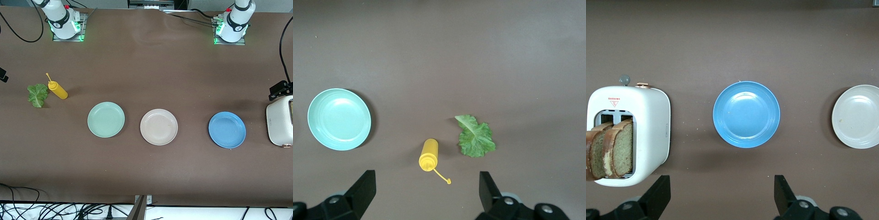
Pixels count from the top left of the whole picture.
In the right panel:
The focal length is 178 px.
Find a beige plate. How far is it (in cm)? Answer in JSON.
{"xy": [858, 116], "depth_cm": 55.8}
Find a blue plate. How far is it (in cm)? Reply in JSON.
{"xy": [746, 114], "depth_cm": 54.3}
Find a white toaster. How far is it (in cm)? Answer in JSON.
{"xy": [650, 114], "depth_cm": 39.6}
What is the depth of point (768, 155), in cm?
56.3
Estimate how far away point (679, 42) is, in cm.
52.5
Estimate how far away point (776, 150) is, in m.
0.563
